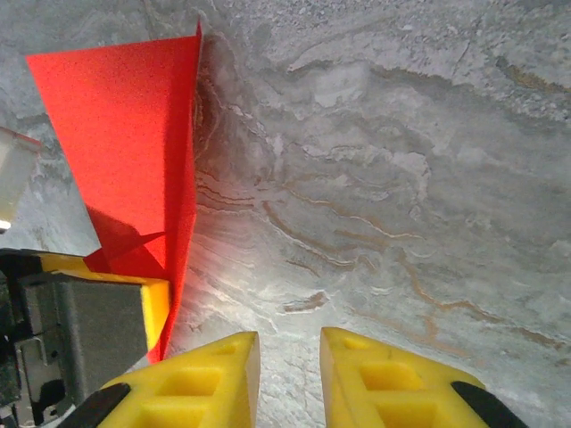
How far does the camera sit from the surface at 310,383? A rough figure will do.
154 mm from the camera.
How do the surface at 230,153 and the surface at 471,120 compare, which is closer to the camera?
That's the surface at 471,120.
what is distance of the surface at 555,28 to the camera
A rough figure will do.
About 97 mm from the camera.
